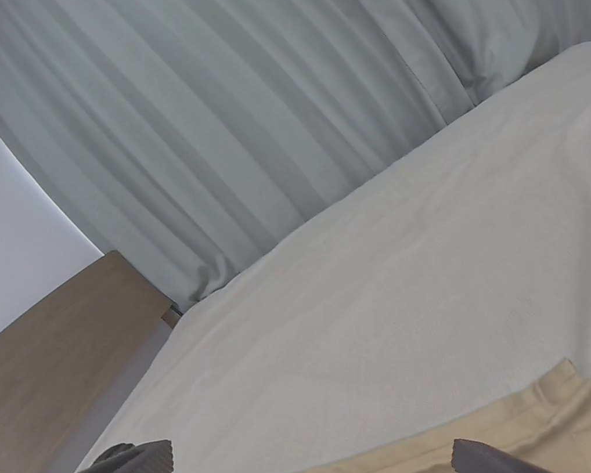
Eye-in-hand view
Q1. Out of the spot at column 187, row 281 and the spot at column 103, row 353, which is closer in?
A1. spot at column 103, row 353

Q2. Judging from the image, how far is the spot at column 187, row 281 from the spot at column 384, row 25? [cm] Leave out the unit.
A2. 122.8

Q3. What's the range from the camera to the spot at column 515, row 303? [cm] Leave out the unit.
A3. 19.7

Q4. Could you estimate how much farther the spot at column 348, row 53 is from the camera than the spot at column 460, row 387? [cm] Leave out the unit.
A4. 76.3

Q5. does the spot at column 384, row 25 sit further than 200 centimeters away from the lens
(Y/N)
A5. N

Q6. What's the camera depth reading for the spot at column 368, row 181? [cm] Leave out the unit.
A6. 102.1

